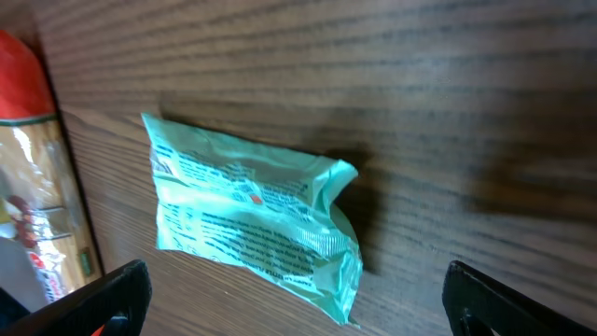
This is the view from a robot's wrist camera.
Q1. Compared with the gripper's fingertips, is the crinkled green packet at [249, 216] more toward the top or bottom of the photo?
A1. top

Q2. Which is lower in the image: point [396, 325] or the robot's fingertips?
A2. point [396, 325]

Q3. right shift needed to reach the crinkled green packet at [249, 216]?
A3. nope

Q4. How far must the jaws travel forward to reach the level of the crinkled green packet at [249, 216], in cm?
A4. 4.0 centimetres

